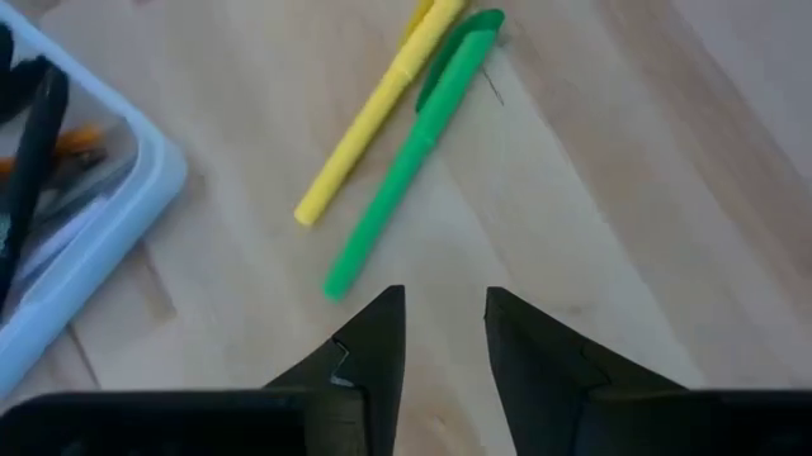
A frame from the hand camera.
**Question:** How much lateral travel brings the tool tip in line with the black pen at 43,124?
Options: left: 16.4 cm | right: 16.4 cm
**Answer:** left: 16.4 cm

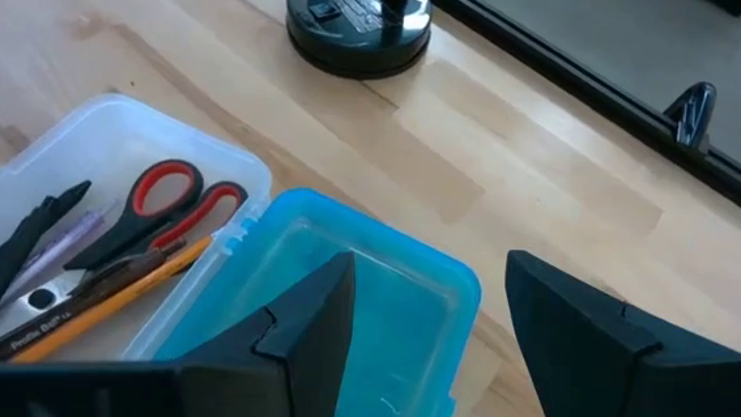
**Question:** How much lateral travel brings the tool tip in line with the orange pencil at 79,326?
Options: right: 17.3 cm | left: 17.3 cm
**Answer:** left: 17.3 cm

